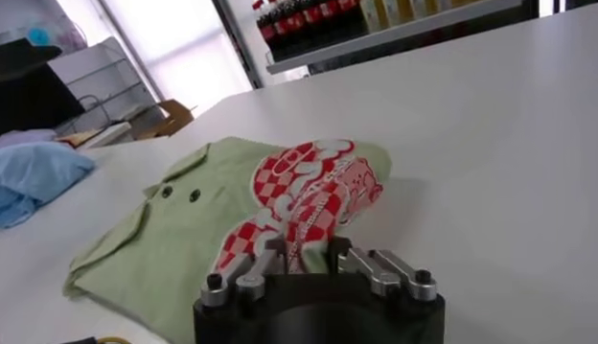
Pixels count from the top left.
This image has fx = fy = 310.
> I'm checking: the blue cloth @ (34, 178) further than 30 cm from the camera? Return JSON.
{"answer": true}
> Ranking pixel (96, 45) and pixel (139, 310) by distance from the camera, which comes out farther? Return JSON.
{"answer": "pixel (96, 45)"}
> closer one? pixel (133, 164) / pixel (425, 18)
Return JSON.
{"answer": "pixel (133, 164)"}
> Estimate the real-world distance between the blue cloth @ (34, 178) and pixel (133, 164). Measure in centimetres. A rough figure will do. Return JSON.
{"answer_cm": 25}
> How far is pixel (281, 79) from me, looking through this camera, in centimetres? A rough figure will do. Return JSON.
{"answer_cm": 210}
